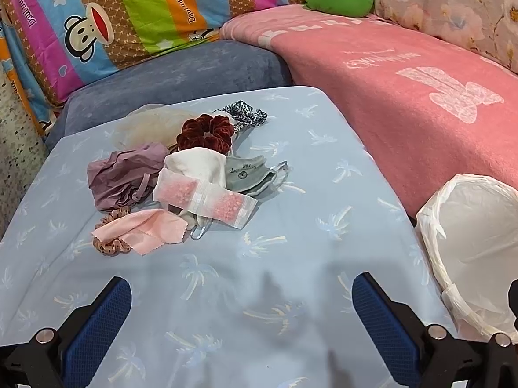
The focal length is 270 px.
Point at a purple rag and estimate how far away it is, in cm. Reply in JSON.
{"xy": [120, 180], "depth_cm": 34.9}
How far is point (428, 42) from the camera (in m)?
0.667
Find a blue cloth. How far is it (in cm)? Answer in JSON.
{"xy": [220, 67], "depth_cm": 76.0}
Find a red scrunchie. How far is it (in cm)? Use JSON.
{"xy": [213, 132], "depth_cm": 36.6}
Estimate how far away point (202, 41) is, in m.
1.006
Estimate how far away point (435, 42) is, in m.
0.672
